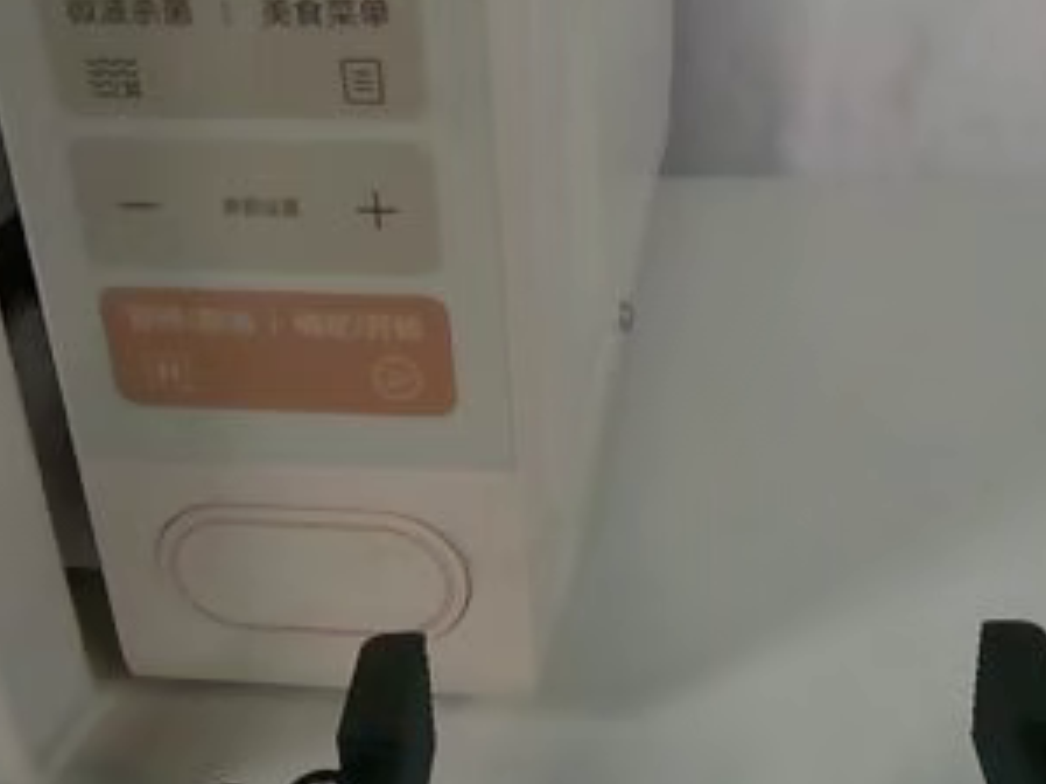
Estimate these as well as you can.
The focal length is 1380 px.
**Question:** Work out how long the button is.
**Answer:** 56 mm

